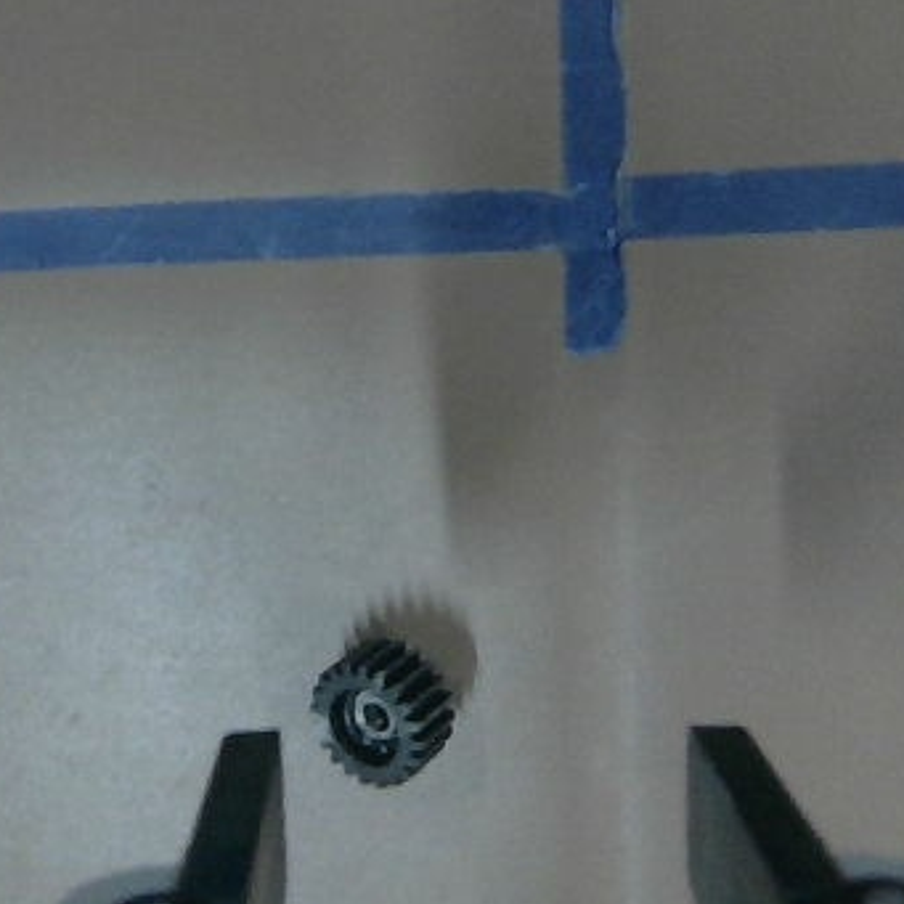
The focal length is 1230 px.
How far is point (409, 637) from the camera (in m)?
0.208
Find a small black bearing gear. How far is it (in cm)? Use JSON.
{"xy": [391, 717], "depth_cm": 20.2}
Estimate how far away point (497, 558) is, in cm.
20.4
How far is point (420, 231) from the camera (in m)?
0.198
